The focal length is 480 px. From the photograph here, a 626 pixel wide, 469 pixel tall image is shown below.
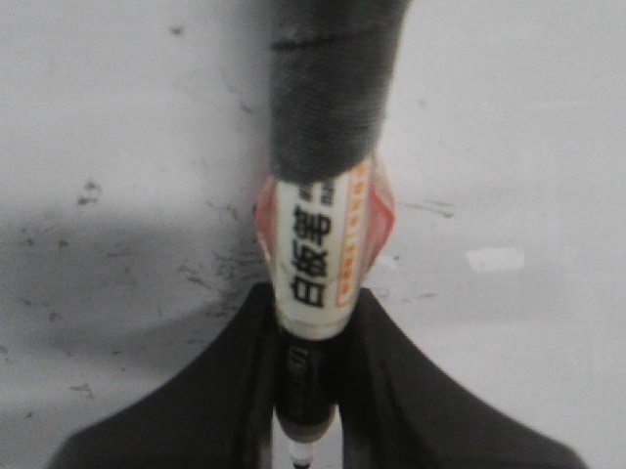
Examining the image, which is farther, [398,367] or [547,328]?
[547,328]

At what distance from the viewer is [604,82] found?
98 millimetres

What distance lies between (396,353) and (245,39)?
6.2cm

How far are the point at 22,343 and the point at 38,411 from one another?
2.9 centimetres

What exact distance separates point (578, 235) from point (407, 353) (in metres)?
0.058

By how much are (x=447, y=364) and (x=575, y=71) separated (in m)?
0.085

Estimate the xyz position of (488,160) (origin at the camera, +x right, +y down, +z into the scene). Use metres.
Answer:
(0.037, -0.011, 0.103)

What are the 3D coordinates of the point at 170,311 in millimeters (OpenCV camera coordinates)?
(-36, 25, 122)

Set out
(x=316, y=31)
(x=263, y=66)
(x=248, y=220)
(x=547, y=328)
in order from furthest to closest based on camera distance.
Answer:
1. (x=547, y=328)
2. (x=248, y=220)
3. (x=263, y=66)
4. (x=316, y=31)

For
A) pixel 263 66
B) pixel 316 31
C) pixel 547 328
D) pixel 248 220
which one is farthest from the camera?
pixel 547 328

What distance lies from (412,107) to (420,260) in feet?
0.130

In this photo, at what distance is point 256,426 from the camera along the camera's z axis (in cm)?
7.7

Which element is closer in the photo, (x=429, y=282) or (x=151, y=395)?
(x=151, y=395)

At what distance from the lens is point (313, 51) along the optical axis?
6.5 centimetres

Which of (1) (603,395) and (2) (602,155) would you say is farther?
(1) (603,395)

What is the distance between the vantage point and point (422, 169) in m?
0.103

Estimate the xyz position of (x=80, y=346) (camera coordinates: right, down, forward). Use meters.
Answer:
(-0.061, 0.035, 0.127)

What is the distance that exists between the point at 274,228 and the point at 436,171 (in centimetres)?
3.9

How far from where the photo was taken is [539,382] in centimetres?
14.5

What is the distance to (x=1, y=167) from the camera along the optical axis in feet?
0.320

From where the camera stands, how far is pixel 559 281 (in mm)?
124

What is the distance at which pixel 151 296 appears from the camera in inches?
4.70

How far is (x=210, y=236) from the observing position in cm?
11.0
